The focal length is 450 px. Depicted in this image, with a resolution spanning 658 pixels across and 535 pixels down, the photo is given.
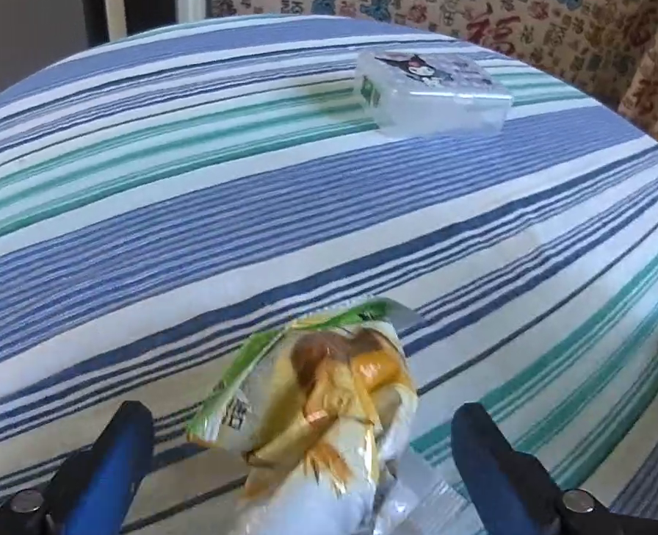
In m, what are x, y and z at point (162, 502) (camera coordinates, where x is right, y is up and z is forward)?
(-0.044, -0.063, 0.103)

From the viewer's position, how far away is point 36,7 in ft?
1.882

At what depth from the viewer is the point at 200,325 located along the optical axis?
5.59 inches

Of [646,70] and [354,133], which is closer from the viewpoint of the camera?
[354,133]

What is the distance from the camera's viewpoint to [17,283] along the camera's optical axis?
14.1 centimetres

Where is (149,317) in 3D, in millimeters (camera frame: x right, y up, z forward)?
(-59, -16, 141)

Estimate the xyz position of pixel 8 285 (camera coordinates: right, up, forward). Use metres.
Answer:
(-0.120, -0.006, 0.140)

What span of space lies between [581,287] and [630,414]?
62 mm

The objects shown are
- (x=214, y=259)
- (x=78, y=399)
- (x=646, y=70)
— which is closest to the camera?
(x=78, y=399)

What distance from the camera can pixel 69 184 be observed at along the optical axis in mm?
180

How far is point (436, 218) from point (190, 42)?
0.231 m

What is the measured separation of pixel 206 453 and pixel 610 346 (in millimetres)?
160

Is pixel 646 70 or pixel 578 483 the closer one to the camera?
pixel 578 483

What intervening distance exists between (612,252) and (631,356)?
66 millimetres

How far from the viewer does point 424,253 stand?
0.179 metres

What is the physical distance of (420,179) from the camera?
0.213 m

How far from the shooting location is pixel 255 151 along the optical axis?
21.0cm

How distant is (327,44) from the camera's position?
0.319 meters

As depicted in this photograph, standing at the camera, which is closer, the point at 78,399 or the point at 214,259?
the point at 78,399

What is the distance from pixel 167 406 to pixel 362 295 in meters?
0.076

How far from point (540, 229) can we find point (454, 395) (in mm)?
108

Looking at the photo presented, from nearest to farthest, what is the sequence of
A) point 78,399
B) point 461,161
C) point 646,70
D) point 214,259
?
point 78,399 → point 214,259 → point 461,161 → point 646,70

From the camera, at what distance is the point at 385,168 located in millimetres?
215
